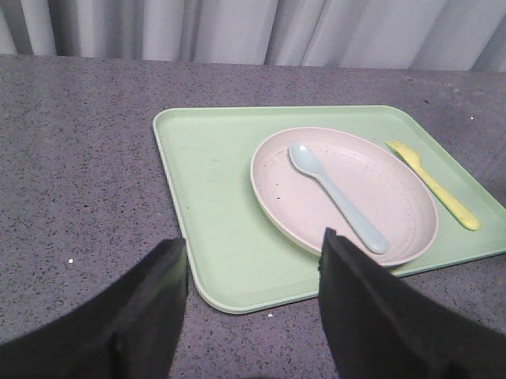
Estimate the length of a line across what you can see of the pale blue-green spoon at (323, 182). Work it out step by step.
Actual span ≈ 15.9 cm
Edge pixels: (290, 145), (385, 251)
Apparent span = √((385 − 290)² + (251 − 145)²) = 142 px
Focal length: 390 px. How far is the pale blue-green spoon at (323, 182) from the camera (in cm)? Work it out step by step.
Depth = focal length × actual span ÷ apparent span = 390 × 15.9 ÷ 142 = 43.7 cm
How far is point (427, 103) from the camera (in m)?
0.66
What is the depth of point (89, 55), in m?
0.55
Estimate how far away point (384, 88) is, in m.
0.67
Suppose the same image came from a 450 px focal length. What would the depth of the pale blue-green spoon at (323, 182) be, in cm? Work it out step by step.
Depth = focal length × actual span ÷ apparent span = 450 × 15.9 ÷ 142 = 50.4 cm
